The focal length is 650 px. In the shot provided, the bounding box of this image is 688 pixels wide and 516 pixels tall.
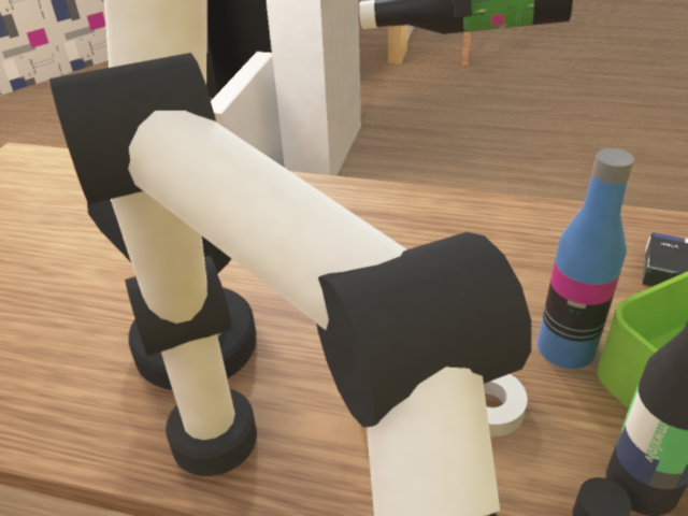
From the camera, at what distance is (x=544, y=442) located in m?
0.60

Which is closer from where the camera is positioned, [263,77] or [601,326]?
[601,326]

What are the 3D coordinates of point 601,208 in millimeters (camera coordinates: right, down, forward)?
(223, -43, 560)

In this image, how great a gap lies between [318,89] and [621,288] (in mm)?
1622

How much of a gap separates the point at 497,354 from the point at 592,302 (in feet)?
1.34

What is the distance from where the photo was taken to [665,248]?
0.77 m

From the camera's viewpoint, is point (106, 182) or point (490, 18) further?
point (490, 18)

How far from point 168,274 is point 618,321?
1.367ft

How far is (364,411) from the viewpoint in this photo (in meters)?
0.24

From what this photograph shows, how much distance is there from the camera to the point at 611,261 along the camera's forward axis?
57.9cm

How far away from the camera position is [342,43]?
7.671 ft

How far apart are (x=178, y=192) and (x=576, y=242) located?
0.41 m

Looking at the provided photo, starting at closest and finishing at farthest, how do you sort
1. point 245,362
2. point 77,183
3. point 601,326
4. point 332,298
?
1. point 332,298
2. point 601,326
3. point 245,362
4. point 77,183

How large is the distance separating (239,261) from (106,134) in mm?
82

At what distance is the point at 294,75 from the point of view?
2195 mm

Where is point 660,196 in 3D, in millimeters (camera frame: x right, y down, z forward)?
(1138, -222, 2326)

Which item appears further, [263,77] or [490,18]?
[263,77]

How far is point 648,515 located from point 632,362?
132 millimetres

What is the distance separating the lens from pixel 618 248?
0.58 m

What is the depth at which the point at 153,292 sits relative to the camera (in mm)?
433

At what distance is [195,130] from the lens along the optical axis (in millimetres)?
287

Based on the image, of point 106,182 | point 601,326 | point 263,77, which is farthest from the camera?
point 263,77

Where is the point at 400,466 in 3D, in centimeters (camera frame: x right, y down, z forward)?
(2.0, 7.3, 22.8)
